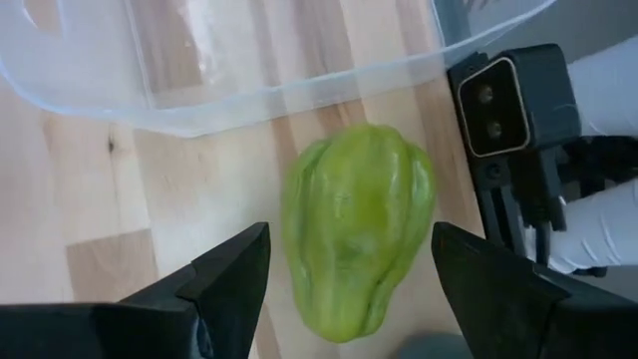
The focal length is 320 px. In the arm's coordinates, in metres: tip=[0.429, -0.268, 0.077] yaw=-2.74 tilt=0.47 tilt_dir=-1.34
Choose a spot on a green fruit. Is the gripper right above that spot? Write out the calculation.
Green fruit: at (357, 200)
Going straight down, the gripper lands at: (344, 236)
Gap right in the picture ≈ 0.005 m
Gap up in the picture ≈ 0.014 m
Picture right, in the arm's axes = (cos(yaw), sin(yaw)) = (cos(-2.74), sin(-2.74)) = (-0.920, -0.391)
Picture up, in the arm's axes = (-sin(yaw), cos(yaw)) = (0.391, -0.920)
Move = gap right × picture right + gap up × picture up = 0.005 × (-0.920, -0.391) + 0.014 × (0.391, -0.920) = (0.001, -0.015) m
New position = tip + move = (0.429, -0.268) + (0.001, -0.015) = (0.430, -0.283) m
Distance to move = √(0.001² + (-0.015)²) = 0.015 m
Lined up (within 0.02 m)? 0.015 < 0.02, so yes
